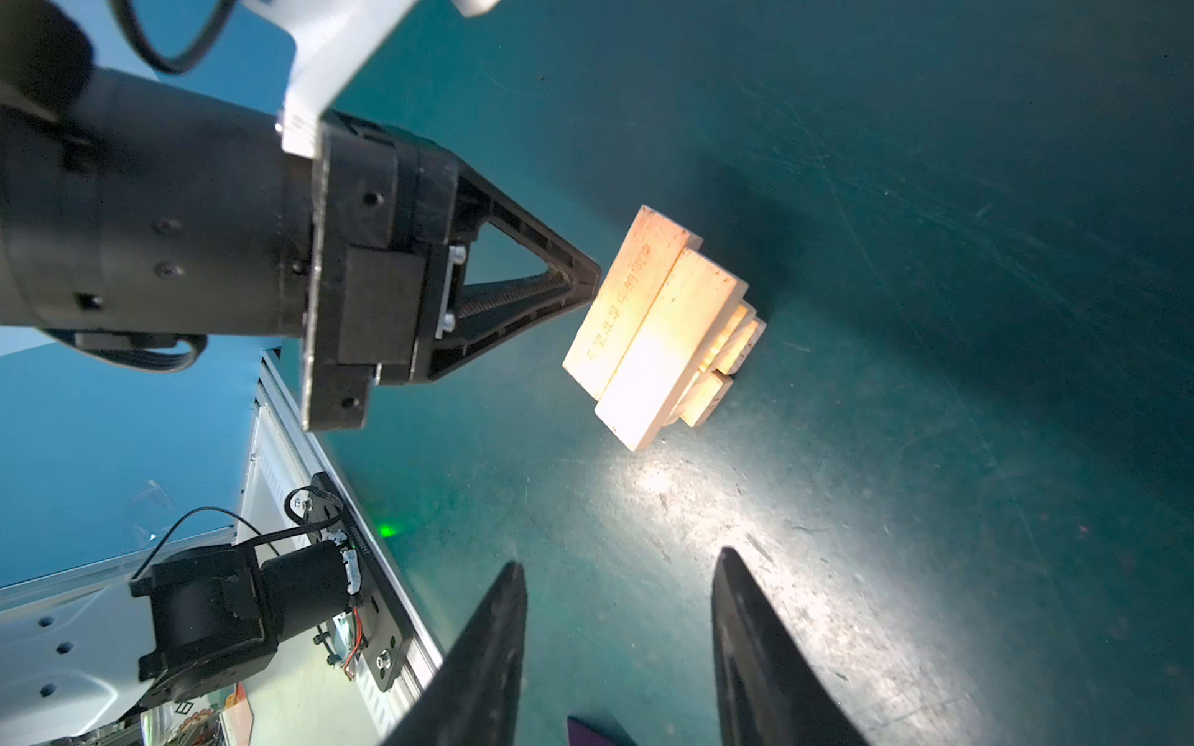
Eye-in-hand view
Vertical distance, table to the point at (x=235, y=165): 16.2 cm
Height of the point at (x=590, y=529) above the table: 0.0 cm
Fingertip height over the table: 11.2 cm
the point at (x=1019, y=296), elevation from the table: 0.0 cm
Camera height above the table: 18.8 cm
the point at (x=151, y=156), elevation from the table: 17.3 cm
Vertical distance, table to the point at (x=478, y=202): 11.2 cm
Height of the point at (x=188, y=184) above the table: 16.8 cm
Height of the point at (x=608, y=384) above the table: 4.3 cm
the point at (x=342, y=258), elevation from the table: 14.9 cm
